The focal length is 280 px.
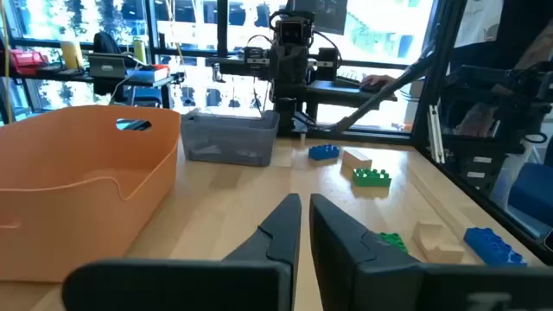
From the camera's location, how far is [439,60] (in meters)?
0.673

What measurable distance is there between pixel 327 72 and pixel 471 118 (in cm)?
53.1

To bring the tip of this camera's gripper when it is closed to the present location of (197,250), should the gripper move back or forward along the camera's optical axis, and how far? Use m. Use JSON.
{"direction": "forward", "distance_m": 0.232}

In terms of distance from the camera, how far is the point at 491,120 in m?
0.793

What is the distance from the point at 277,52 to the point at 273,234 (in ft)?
1.798

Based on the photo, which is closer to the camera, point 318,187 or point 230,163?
point 318,187

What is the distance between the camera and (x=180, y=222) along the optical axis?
39.0cm

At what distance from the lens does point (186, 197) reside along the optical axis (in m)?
0.452

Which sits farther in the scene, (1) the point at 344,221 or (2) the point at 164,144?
(2) the point at 164,144

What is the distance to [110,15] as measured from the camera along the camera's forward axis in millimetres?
3287

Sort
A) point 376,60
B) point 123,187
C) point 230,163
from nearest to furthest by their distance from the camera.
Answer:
point 123,187
point 230,163
point 376,60

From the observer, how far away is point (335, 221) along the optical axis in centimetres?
7.9

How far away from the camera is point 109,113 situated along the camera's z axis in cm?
47.2

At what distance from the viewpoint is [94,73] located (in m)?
1.919

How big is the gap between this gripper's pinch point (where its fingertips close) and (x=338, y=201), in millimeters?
378

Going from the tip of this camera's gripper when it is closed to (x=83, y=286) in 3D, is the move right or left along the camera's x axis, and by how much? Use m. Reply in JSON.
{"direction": "left", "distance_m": 0.035}

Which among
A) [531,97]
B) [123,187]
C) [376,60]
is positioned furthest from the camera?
[376,60]

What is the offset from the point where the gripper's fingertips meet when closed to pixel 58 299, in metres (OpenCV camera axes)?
(-0.223, 0.117, 0.156)

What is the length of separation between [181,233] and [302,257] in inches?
6.36

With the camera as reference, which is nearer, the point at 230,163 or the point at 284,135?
the point at 230,163

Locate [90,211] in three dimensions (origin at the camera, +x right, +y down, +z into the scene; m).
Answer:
(-0.171, 0.048, 0.250)

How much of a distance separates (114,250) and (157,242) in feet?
0.192

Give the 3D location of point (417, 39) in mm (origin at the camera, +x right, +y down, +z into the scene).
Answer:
(1740, -1493, 3479)

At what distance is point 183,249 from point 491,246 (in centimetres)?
38.9

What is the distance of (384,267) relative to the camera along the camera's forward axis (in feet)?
0.184

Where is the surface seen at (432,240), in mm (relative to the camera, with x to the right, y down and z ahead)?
(217, 117, 393)

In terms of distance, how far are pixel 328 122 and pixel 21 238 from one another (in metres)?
0.704
